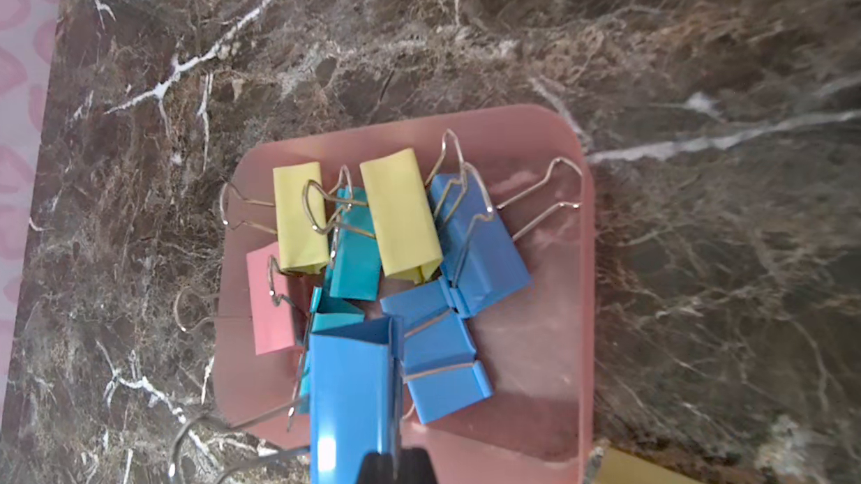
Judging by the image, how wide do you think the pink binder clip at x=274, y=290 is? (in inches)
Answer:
Roughly 1.1in.
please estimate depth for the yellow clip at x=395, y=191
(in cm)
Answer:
Around 20.2cm.
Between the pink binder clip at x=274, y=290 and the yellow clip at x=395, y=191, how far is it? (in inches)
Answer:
Just about 3.3in.
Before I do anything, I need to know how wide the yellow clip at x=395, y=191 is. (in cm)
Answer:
My estimate is 2.5cm.
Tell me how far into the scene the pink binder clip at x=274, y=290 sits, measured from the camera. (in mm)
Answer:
It's about 237mm away.
